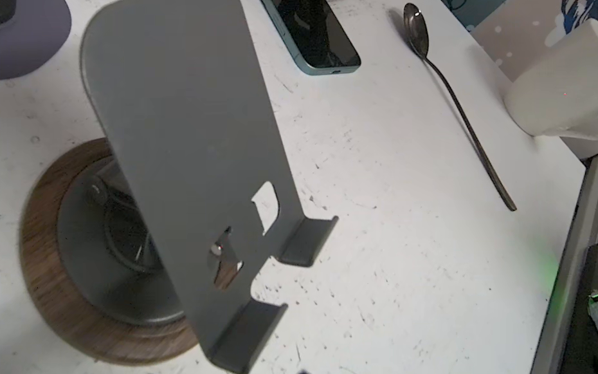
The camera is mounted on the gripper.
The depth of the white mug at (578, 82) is 47 cm.
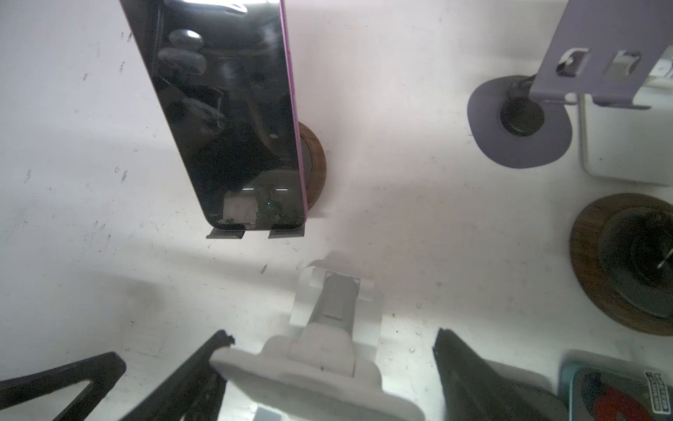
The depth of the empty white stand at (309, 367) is 7 cm.
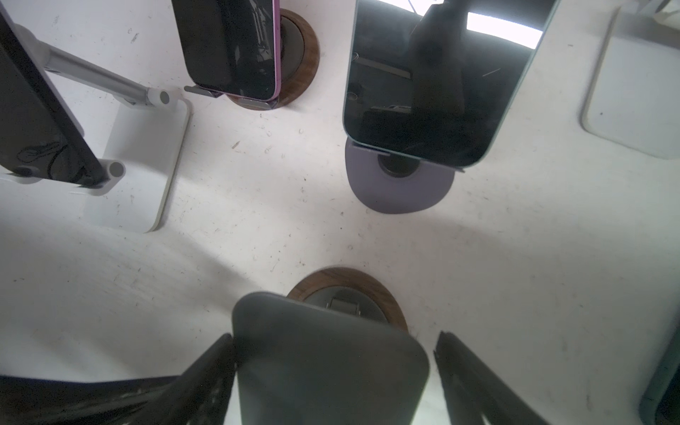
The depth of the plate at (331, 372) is 8 cm.
